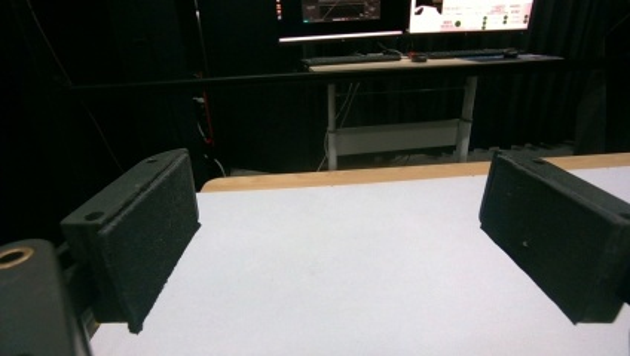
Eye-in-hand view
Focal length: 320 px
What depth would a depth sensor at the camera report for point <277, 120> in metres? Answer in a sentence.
The camera sees point <277, 120> at a depth of 2.10 meters.
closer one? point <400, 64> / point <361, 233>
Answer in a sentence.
Point <400, 64> and point <361, 233> differ in depth, and the closer of them is point <361, 233>.
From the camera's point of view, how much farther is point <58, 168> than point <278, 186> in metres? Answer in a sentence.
With point <278, 186> set to zero depth, point <58, 168> sits at 0.59 meters.
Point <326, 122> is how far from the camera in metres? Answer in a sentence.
The image puts point <326, 122> at a depth of 2.15 meters.
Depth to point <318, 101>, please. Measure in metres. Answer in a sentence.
From the viewpoint of this photo, point <318, 101> is 2.10 meters away.
